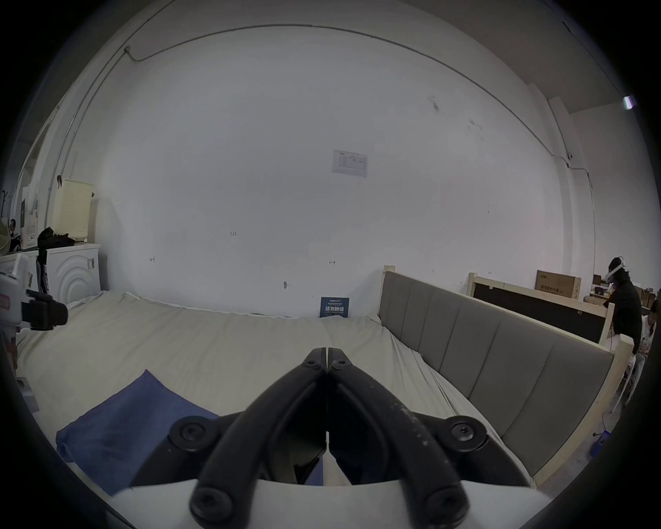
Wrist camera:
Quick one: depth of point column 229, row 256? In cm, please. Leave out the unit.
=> 107.4
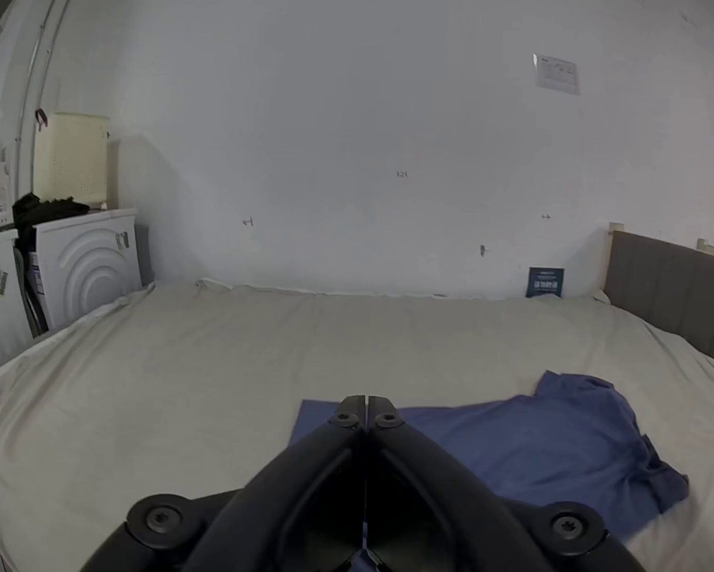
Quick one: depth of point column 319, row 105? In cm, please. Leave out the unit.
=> 102.7
